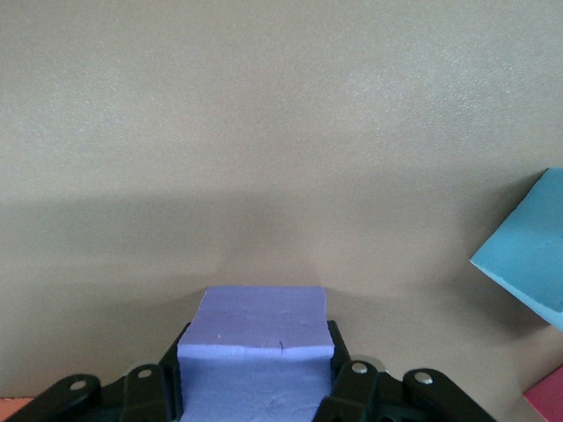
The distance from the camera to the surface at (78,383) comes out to 10 centimeters.
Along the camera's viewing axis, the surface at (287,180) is 17 centimeters out.
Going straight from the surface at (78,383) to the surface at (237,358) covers 5 centimeters.
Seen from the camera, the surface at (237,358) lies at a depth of 12 centimeters.
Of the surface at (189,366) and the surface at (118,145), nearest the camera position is the surface at (189,366).
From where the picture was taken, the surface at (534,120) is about 16 centimeters away.
